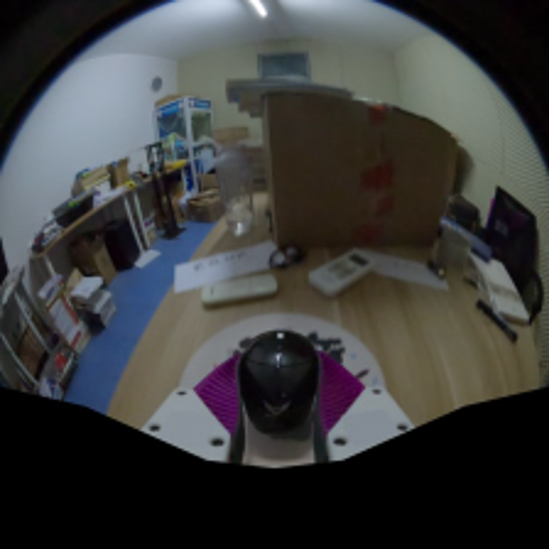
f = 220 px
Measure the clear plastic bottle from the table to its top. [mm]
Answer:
In this pose, the height of the clear plastic bottle is 198mm.
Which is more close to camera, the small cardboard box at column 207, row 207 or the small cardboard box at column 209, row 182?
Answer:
Checking the small cardboard box at column 207, row 207 against the small cardboard box at column 209, row 182, the one with less depth is the small cardboard box at column 207, row 207.
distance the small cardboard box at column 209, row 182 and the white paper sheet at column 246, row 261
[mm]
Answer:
The 3D distance between the small cardboard box at column 209, row 182 and the white paper sheet at column 246, row 261 comes to 2943mm.
